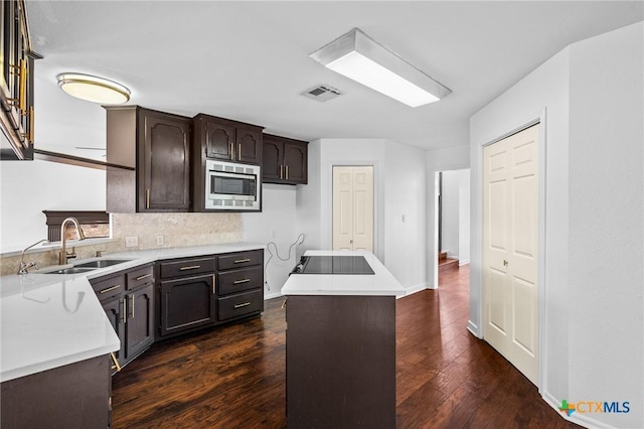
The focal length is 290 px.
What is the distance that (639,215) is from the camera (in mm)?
1685

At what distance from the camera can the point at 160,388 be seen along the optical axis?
2188 millimetres

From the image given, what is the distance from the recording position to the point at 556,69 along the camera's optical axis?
196 cm

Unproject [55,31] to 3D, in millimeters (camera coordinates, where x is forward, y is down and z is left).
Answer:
(1710, -1075, 1567)

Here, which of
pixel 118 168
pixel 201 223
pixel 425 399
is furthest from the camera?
pixel 201 223

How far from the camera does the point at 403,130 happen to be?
3824 millimetres

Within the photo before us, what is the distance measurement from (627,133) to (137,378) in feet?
12.4

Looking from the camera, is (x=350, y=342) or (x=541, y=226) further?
(x=541, y=226)

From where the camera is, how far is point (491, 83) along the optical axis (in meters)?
2.40

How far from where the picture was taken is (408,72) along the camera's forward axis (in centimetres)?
213

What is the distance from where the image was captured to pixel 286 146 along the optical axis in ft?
13.7

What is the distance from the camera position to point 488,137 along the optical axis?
2848 mm

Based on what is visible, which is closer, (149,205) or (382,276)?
(382,276)

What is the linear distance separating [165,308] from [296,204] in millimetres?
2350

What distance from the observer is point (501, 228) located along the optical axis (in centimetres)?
269

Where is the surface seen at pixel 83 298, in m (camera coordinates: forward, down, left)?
(1.43, 0.41, 1.18)

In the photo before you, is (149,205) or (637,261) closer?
(637,261)

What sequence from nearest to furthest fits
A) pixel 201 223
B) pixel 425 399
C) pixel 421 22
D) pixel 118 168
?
pixel 421 22, pixel 425 399, pixel 118 168, pixel 201 223

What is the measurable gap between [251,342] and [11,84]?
2592 millimetres

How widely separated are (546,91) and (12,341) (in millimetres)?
3102

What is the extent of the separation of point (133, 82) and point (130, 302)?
185cm

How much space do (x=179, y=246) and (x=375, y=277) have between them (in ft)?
8.66

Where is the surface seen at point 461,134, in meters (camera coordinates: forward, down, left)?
(3.95, -1.09, -1.90)
